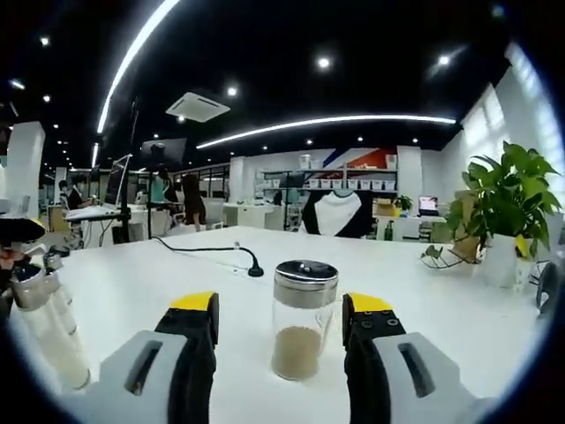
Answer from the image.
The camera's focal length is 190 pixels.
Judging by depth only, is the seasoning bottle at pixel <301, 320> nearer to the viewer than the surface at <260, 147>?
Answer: Yes
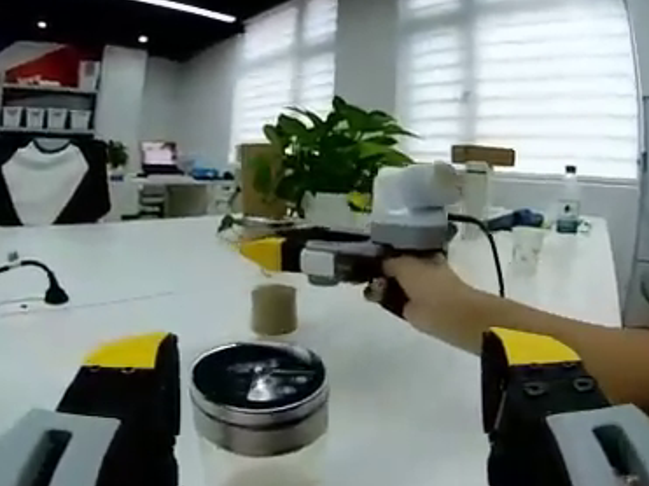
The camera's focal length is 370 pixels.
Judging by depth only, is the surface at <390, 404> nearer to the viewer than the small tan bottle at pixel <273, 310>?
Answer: Yes
